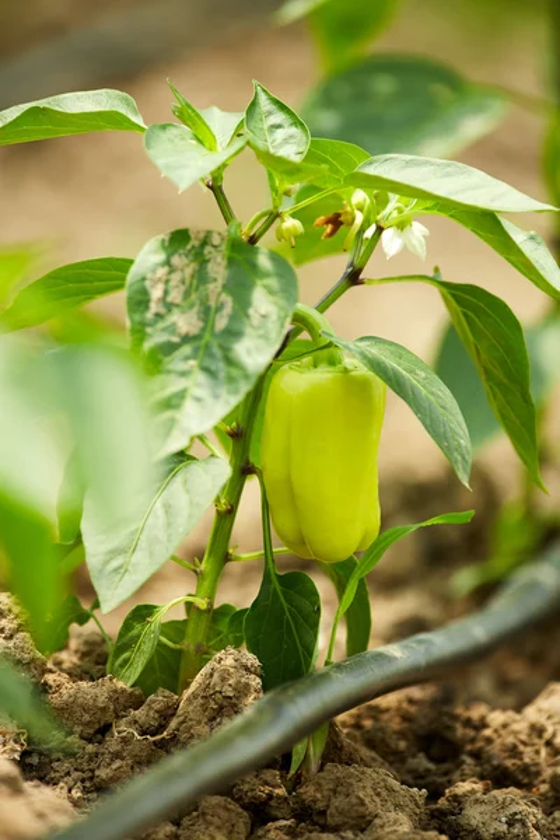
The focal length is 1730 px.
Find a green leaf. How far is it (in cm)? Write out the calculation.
Position in the image: (206, 322)
Edges: (175, 451), (220, 235)
Size in pixels = sqrt((220 - 175)**2 + (451 - 235)**2) = 221 px
Actual size ~ 9.5 cm
Distance = focal length * actual size / size in pixels = 1730 * 9.5 / 221 = 74.4 cm
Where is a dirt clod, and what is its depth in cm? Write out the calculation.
Position in the image: (360, 800)
Edges: (298, 791), (422, 808)
Size in pixels = sqrt((422 - 298)**2 + (808 - 791)**2) = 125 px
Actual size ~ 5.9 cm
Distance = focal length * actual size / size in pixels = 1730 * 5.9 / 125 = 81.7 cm
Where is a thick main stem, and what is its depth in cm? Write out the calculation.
Position in the image: (219, 541)
Edges: (179, 692), (263, 375)
Size in pixels = sqrt((263 - 179)**2 + (692 - 375)**2) = 328 px
Actual size ~ 16.4 cm
Distance = focal length * actual size / size in pixels = 1730 * 16.4 / 328 = 86.5 cm
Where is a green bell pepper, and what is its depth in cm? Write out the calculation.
Position in the image: (324, 454)
Edges: (324, 350), (324, 560)
Size in pixels = 560 - 350 = 210 px
Actual size ~ 10.2 cm
Distance = focal length * actual size / size in pixels = 1730 * 10.2 / 210 = 84.0 cm
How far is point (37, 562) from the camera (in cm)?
58.3
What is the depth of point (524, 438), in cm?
88.7
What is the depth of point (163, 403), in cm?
71.1
